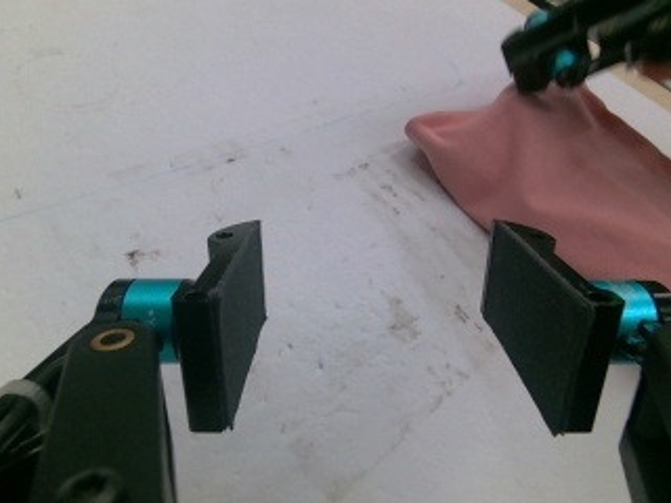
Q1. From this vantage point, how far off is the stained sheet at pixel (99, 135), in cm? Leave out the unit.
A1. 22.5

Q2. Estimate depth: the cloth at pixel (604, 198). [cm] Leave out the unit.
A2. 24.6

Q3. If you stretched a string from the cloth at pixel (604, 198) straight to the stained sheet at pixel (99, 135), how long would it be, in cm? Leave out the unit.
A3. 26.6

